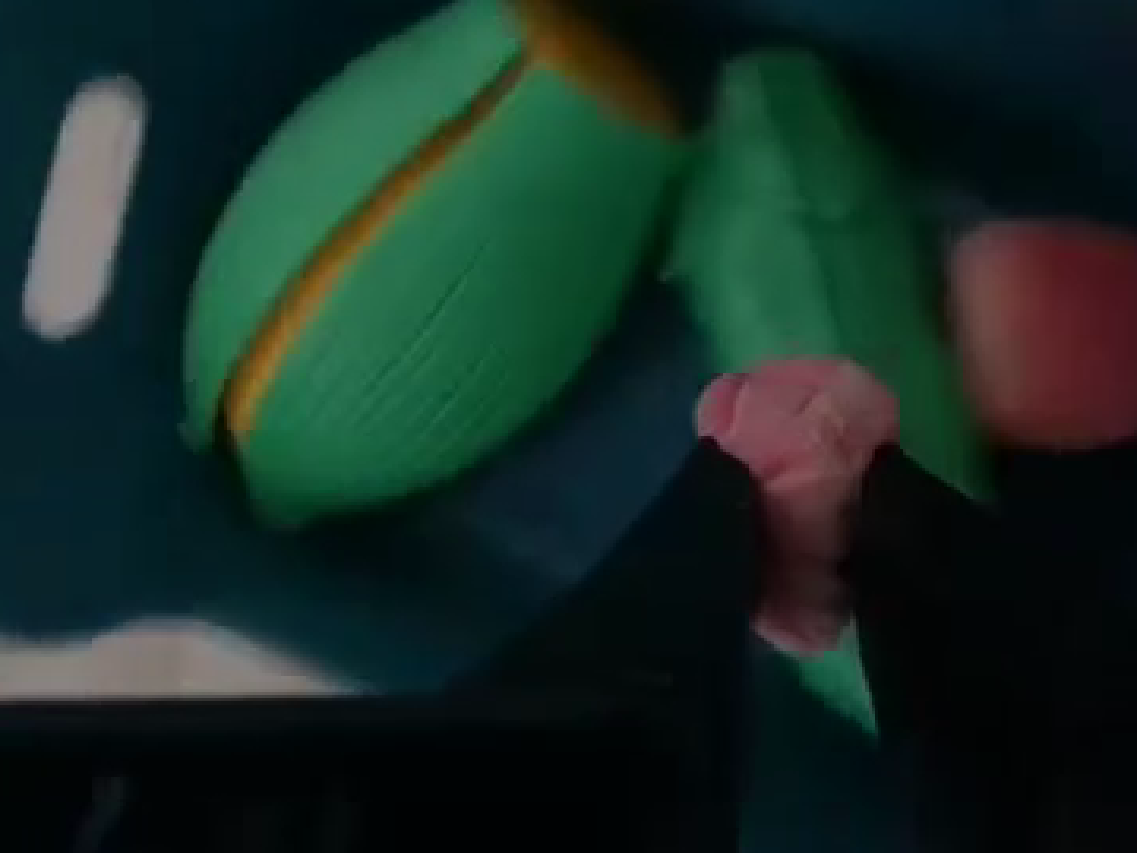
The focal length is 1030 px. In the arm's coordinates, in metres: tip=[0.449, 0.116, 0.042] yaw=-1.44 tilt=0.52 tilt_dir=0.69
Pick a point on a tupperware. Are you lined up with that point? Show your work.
Tupperware: pixel (36, 500)
Going straight down, the gripper lands at: (800, 496)
Error right in the picture ≈ -0.102 m
Error up in the picture ≈ -0.003 m
Picture right, in the arm's axes = (cos(yaw), sin(yaw)) = (cos(-1.44), sin(-1.44)) = (0.130, -0.991)
Picture up, in the arm's axes = (-sin(yaw), cos(yaw)) = (0.991, 0.130)
Move = error right × picture right + error up × picture up = -0.102 × (0.130, -0.991) + (-0.003) × (0.991, 0.130) = (-0.016, 0.101) m
New position = tip + move = (0.449, 0.116) + (-0.016, 0.101) = (0.433, 0.217) m
Distance to move = √((-0.016)² + 0.101²) = 0.102 m
Lined up (within 0.02 m)? 0.102 ≥ 0.02, so no
